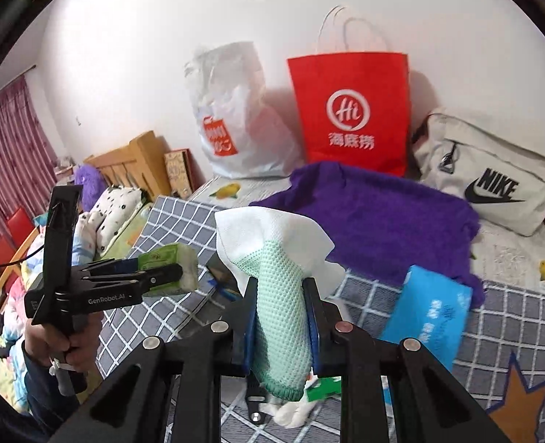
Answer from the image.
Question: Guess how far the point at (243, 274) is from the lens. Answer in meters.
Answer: Around 0.139 m.

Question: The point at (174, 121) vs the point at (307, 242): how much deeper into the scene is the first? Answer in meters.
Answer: Around 0.652 m.

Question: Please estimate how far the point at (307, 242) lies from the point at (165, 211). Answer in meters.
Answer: Around 0.487 m.

